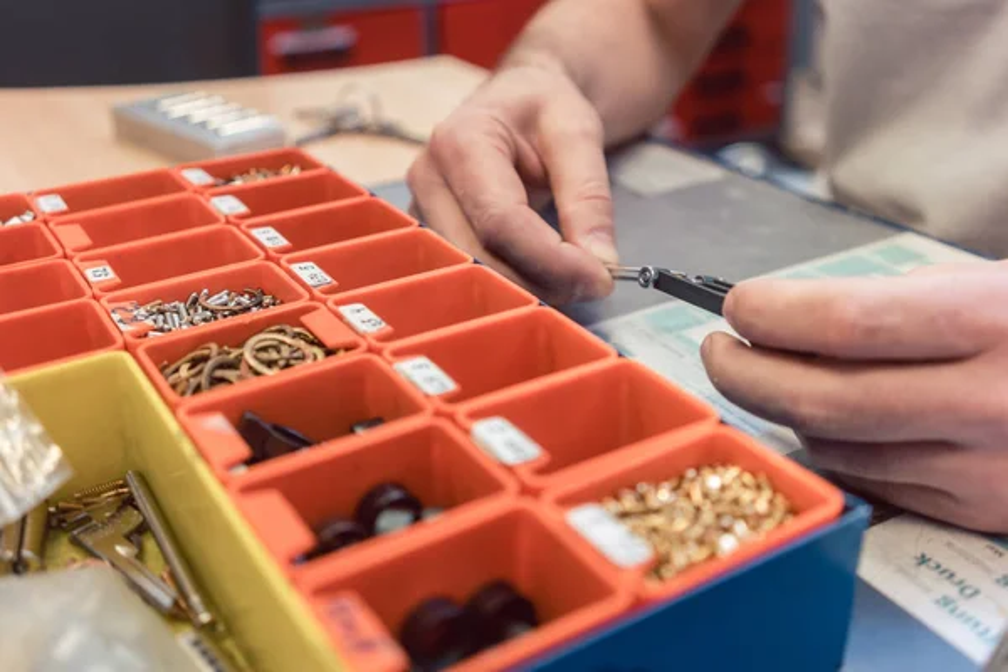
How long do you think the drawer handle near [315, 42] is? Answer: close to 0.10 m
please estimate depth for the drawer handle near [315, 42] Answer: Its depth is about 1.75 m.
